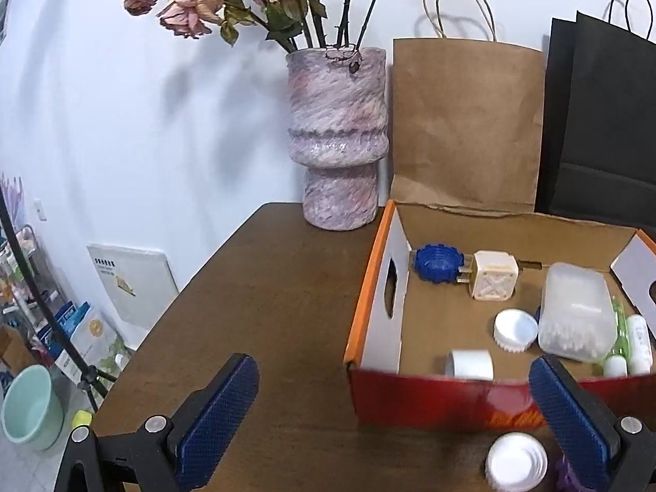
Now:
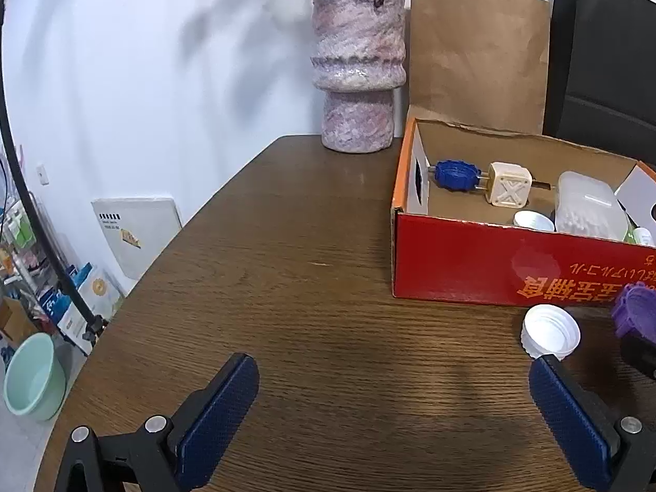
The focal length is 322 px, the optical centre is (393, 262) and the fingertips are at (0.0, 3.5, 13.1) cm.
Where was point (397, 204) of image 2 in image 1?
[350, 354]
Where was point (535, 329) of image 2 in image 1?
[498, 467]
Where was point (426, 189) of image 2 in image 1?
[403, 286]
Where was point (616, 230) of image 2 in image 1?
[604, 335]
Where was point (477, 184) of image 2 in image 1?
[459, 276]
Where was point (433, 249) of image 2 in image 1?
[389, 397]
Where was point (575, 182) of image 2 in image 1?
[563, 280]
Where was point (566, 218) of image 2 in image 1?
[550, 326]
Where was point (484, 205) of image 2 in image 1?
[467, 299]
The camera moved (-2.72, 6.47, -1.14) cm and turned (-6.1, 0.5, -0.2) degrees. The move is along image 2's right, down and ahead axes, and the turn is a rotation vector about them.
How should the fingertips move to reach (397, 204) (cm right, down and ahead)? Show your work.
Same point in image 1: (350, 354)
Lens distortion: small
With the camera's turn undone = (350, 354) rotated by (6.1, -0.5, 0.2) degrees = (348, 318)
Disparity in y = 318 - 204 = 114 px
Pixels from centre = 318 - 262 = 56 px
Depth = (focal length * move down - pixels from centre * move ahead) / disparity = (322 * 6.47 - 56 * (-1.14)) / 114 = (2083.34 - (-63.84)) / 114 = 2147.18 / 114 = 18.8 cm
Right of the camera = (x - centre x) * depth / focal length = (397 - 393) * 18.8 / 322 = 0.2 cm
Down from the camera = (y - centre y) * depth / focal length = (204 - 262) * 18.8 / 322 = -3.4 cm
From the fingertips = (right, down, depth) - fingertips = (0.2, -3.4, 18.8) - (0.0, 3.5, 13.1) = (0.2, -6.9, 5.7) cm
Between the fingers? no
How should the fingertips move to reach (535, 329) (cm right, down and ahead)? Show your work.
Same point in image 1: (498, 467)
Lens distortion: too large to triangulate
Depth by eye: about 18.5 cm
Right of the camera: about 9.0 cm
Down from the camera: about 4.3 cm
From the fingertips = (right, down, depth) - fingertips = (9.0, 4.3, 18.5) - (0.0, 3.5, 13.1) = (9.0, 0.8, 5.4) cm
Between the fingers? no
